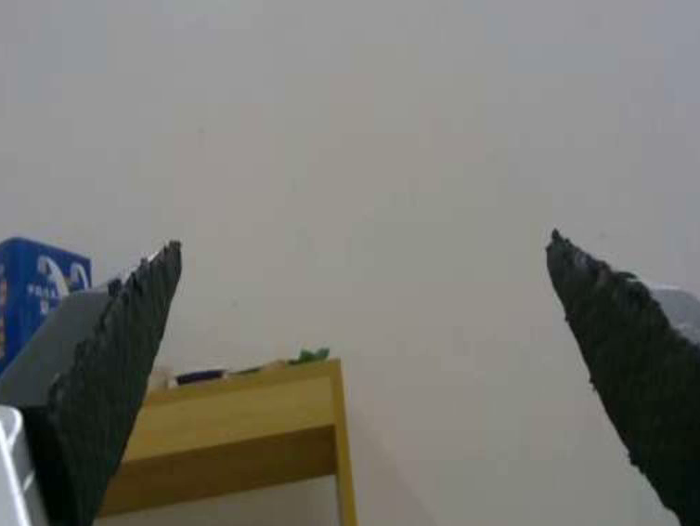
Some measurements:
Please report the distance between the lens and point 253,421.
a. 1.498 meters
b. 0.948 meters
b

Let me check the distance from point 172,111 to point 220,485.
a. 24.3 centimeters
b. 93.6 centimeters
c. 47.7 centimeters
b

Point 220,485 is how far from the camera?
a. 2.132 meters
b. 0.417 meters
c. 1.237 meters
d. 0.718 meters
c

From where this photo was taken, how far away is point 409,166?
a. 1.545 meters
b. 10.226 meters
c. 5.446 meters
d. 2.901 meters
a

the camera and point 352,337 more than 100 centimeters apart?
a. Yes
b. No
a

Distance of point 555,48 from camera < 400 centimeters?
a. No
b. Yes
b

